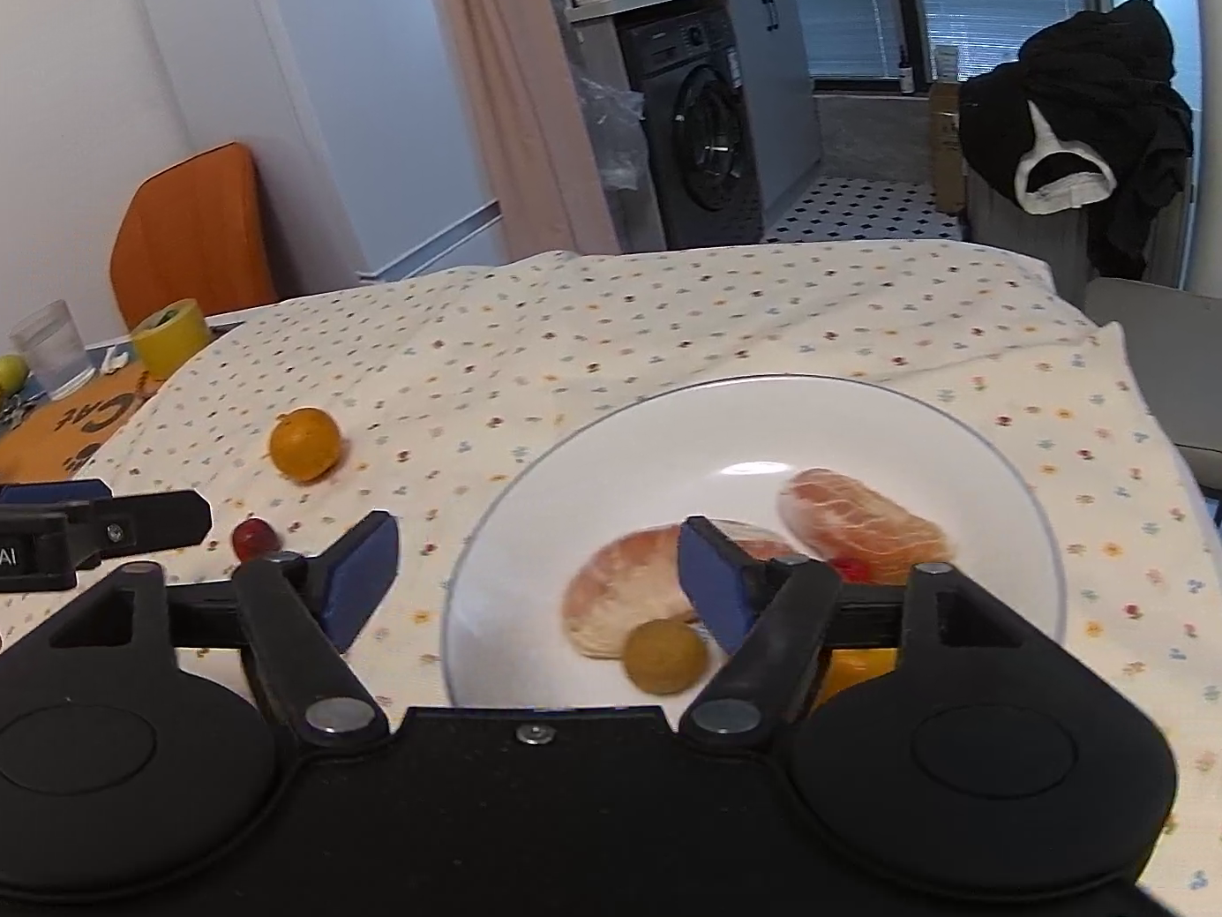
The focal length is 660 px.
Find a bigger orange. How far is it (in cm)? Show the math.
Location: (307, 445)
Edge pixels: (289, 412), (321, 476)
Size in the image = sqrt((321 - 289)**2 + (476 - 412)**2) = 72 px
True size ~ 4.1 cm
Distance = focal length * true size / size in the image = 660 * 4.1 / 72 = 37.6 cm
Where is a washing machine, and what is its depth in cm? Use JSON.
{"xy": [680, 58], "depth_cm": 163.3}
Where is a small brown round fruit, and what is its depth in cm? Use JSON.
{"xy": [665, 656], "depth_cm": 19.3}
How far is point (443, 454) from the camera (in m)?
0.356
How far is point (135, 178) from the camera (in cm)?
121.6
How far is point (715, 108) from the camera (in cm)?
179.7
